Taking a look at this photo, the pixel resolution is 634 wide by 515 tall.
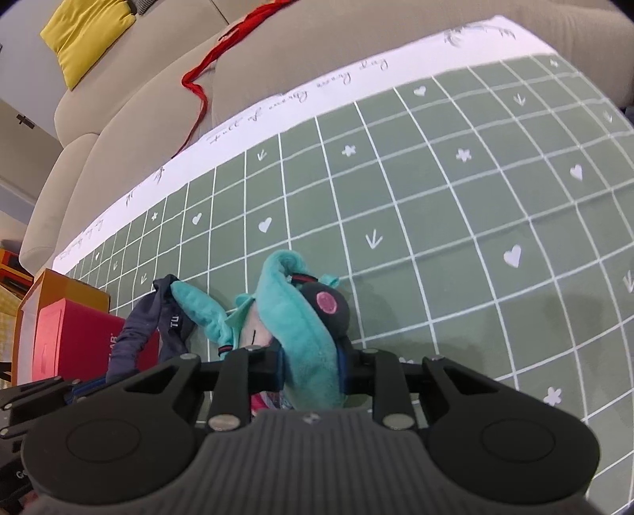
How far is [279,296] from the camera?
119 mm

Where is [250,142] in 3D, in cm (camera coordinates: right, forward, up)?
(-8.0, 35.0, 15.7)

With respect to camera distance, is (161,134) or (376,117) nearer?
(376,117)

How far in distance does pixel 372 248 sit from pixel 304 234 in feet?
0.21

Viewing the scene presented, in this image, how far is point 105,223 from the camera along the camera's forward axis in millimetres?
491

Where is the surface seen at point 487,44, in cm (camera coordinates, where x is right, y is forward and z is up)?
(22.5, 25.3, 28.8)

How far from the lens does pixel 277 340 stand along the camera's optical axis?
0.370 feet

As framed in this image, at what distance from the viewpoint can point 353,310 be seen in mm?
220

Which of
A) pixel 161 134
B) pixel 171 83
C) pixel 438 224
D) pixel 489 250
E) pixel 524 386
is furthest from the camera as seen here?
pixel 171 83

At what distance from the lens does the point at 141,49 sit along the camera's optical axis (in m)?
0.73

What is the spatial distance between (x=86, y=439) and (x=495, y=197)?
26.5 centimetres

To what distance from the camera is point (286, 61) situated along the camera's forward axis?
0.41 m

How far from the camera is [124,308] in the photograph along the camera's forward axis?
0.35 meters

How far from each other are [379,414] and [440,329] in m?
0.15

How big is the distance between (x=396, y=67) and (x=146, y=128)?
0.57m

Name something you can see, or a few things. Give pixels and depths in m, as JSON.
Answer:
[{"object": "doll", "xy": [293, 313], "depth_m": 0.113}]

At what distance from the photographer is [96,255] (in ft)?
1.51

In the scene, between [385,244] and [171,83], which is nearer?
[385,244]
